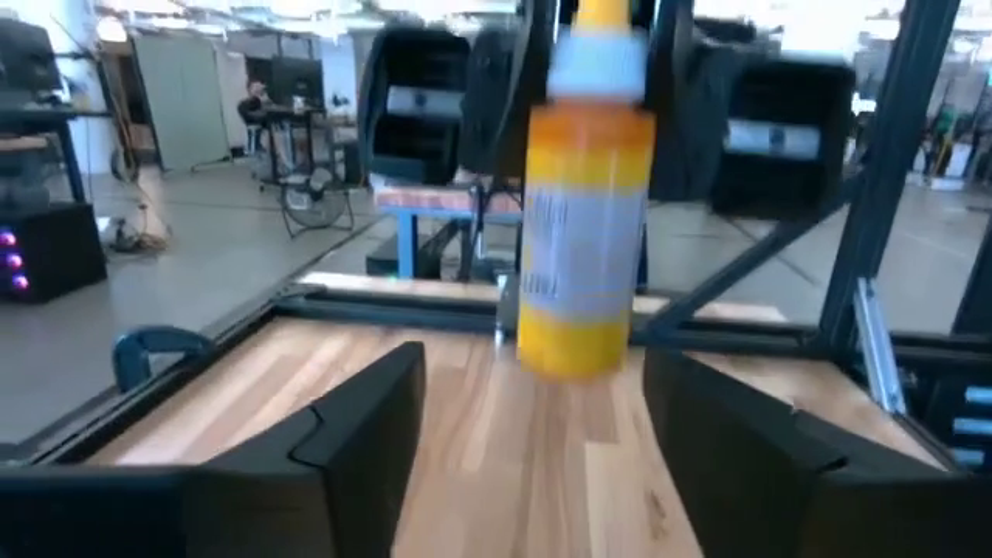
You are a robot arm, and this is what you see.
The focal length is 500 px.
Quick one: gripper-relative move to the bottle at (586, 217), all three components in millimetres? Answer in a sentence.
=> Head 13 mm right, 26 mm up and 37 mm forward.
